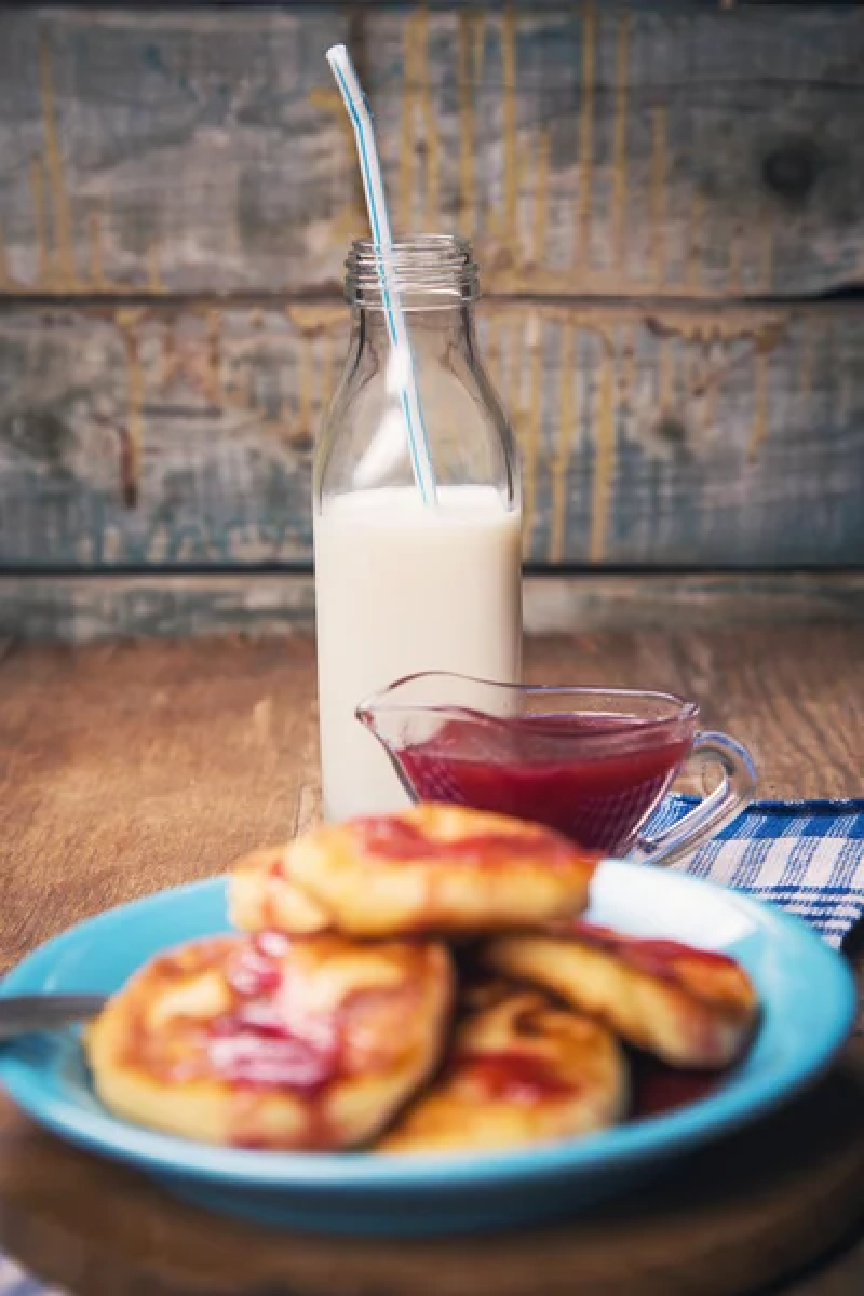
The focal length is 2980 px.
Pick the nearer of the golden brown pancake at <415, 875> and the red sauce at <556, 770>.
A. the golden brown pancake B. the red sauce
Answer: A
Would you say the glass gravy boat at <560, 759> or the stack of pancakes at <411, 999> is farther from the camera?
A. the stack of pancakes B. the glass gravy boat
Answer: B
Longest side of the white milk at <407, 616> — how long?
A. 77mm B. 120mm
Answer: B
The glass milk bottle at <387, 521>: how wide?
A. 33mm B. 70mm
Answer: B
